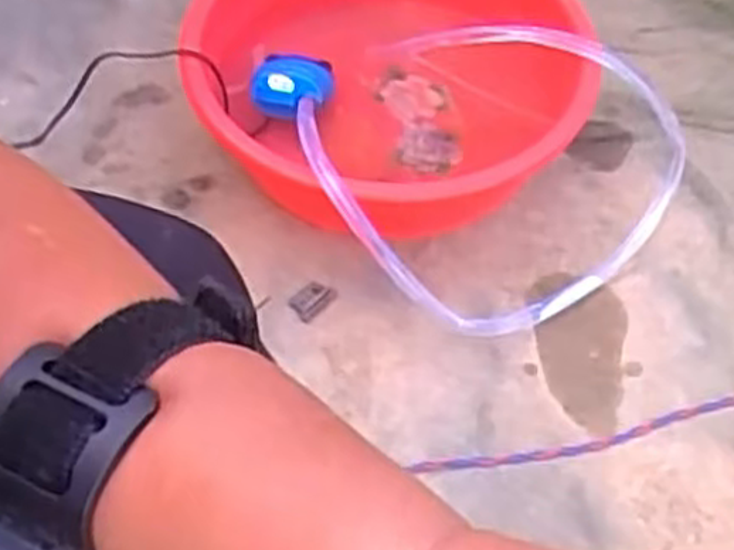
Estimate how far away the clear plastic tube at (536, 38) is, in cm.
98.5
